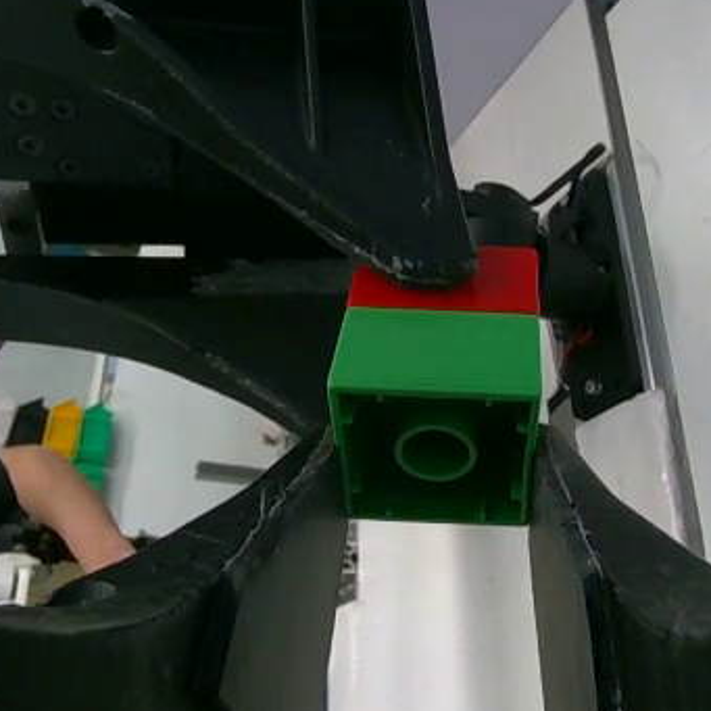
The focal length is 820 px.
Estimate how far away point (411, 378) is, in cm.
12.4
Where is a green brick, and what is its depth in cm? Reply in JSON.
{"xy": [432, 390], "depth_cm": 12.3}
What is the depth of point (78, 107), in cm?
18.2
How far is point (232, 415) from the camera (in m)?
2.473
